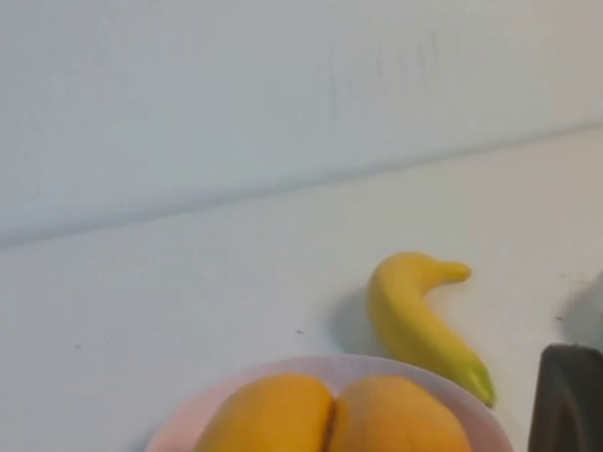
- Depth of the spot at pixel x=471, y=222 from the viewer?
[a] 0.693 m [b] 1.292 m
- a
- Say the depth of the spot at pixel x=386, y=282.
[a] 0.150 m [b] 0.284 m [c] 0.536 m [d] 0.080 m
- c
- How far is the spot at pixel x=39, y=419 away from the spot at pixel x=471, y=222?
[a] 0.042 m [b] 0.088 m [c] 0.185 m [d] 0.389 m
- d
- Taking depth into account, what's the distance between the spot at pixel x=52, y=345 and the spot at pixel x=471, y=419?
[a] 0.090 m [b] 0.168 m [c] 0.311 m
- c
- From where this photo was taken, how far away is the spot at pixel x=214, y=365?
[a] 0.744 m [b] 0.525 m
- b
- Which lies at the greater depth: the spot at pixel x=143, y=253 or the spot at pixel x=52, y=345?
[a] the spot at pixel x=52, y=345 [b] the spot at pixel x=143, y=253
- b
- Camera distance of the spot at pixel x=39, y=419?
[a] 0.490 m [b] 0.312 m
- a
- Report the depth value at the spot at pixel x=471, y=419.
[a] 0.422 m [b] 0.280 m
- a
